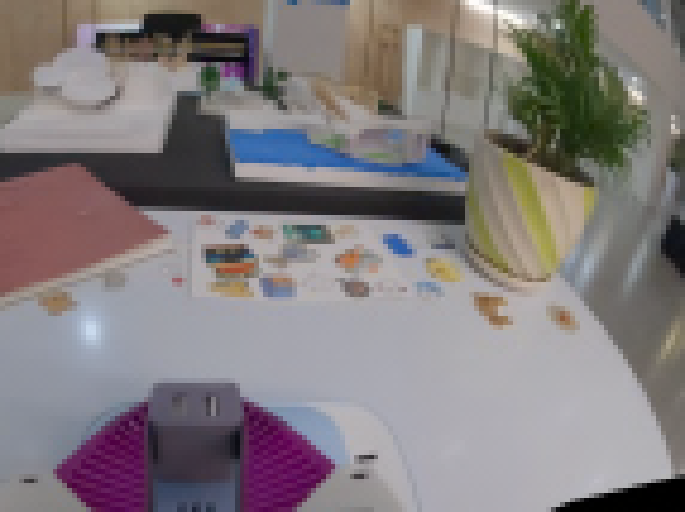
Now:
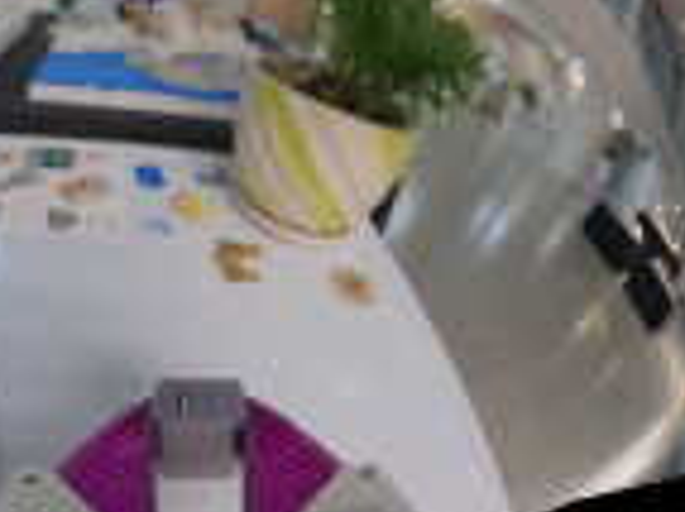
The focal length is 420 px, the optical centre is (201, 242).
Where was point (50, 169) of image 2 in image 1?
[315, 243]
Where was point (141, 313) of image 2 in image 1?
[456, 359]
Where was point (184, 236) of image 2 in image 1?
[450, 294]
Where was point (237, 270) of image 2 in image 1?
[496, 317]
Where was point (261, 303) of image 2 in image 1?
[521, 340]
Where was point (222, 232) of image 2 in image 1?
[473, 287]
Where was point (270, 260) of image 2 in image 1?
[512, 306]
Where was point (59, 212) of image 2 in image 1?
[352, 282]
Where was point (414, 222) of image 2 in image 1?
hidden
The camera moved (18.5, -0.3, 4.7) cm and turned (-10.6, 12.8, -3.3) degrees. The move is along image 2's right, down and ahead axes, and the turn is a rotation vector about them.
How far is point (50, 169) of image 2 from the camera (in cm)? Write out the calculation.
Same point in image 1: (315, 243)
Lens distortion: too large to triangulate
Depth by eye ≈ 42.2 cm
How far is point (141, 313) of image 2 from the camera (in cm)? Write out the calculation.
Same point in image 1: (456, 359)
Lens distortion: too large to triangulate
Depth by eye ≈ 30.6 cm
